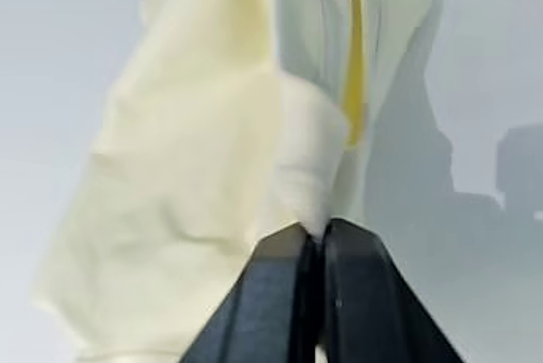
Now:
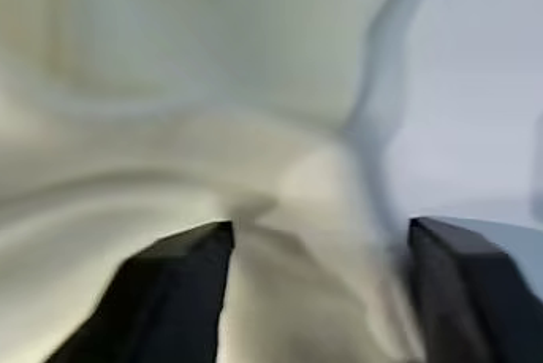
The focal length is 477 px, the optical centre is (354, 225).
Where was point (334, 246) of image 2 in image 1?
[403, 87]
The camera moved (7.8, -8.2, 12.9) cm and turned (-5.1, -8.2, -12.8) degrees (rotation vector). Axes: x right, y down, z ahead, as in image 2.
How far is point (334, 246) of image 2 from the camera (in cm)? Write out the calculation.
In image 1: (403, 87)
Lens distortion: small
Without the rotation = (403, 87) rotated by (5.1, 8.2, 12.8) degrees = (512, 58)
Shift in y = 58 − 246 = -188 px
Pixels from centre = 58 − 225 = -167 px
Depth = (focal length × move down − pixels from centre × move ahead) ÷ shift = (477 × (-8.2) − (-167) × 12.9) ÷ (-188) = (-3911.4 − (-2154.3)) ÷ (-188) = -1757.1 ÷ (-188) = 9.3 cm
